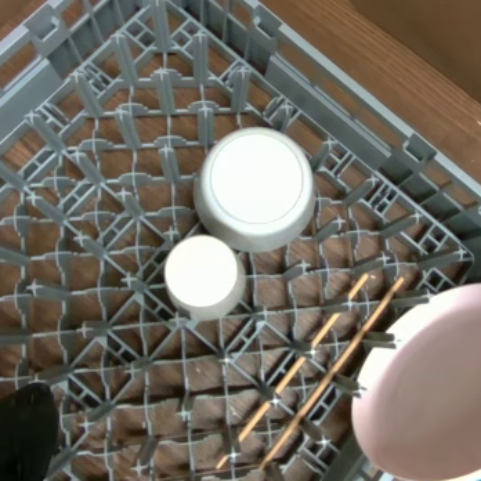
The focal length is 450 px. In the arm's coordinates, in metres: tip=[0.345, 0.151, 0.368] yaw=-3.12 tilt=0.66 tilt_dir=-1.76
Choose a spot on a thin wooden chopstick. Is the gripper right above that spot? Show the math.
Thin wooden chopstick: at (400, 282)
Where the gripper would land: (211, 350)
Offset right in the picture ≈ 0.197 m
Offset up in the picture ≈ 0.073 m
Picture right, in the arm's axes = (cos(yaw), sin(yaw)) = (cos(-3.12), sin(-3.12)) = (-1.000, -0.022)
Picture up, in the arm's axes = (-sin(yaw), cos(yaw)) = (0.022, -1.000)
Move = offset right × picture right + offset up × picture up = 0.197 × (-1.000, -0.022) + 0.073 × (0.022, -1.000) = (-0.195, -0.077) m
New position = tip + move = (0.345, 0.151) + (-0.195, -0.077) = (0.150, 0.074) m
Distance to move = √((-0.195)² + (-0.077)²) = 0.210 m
Lined up (within 0.02 m)? 0.210 ≥ 0.02, so no
